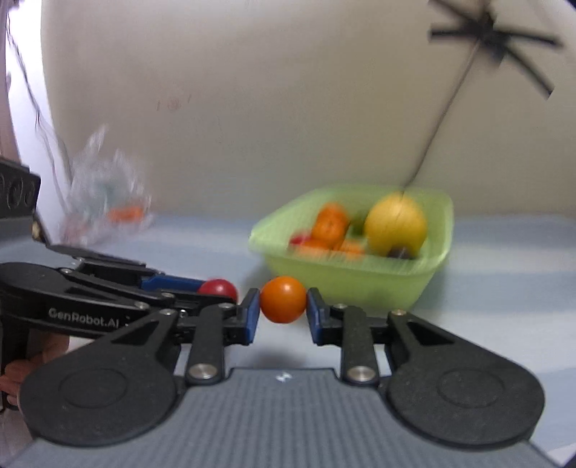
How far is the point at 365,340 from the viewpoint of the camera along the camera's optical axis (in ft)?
0.238

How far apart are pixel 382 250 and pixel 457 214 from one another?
187mm

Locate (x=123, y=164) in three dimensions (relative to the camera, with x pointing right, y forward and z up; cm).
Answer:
(-33.6, 49.4, 14.3)

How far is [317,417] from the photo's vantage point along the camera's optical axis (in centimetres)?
4.2

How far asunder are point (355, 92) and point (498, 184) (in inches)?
9.99

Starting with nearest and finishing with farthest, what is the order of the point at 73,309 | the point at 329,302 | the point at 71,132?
1. the point at 73,309
2. the point at 329,302
3. the point at 71,132

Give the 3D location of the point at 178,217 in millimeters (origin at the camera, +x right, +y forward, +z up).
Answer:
(-217, 544, 28)

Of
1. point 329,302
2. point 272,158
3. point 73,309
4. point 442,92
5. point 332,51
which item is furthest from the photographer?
point 272,158

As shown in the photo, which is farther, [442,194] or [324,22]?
[442,194]

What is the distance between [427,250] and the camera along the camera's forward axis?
0.848ft

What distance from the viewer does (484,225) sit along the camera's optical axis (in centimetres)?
30.0

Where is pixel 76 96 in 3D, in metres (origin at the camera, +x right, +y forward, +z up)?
(-0.568, 0.514, 0.374)

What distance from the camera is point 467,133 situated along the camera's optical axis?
11.28 inches

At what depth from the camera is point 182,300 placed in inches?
5.32

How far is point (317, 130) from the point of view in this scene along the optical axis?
1.219 ft

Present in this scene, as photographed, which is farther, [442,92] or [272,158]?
[272,158]

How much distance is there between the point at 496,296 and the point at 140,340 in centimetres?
27.3

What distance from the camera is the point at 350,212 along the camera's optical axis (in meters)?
0.355

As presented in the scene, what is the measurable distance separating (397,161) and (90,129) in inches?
28.55

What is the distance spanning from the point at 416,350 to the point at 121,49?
2.195 feet

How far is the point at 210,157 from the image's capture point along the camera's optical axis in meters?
0.460

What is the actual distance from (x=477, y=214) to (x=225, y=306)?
39.9cm
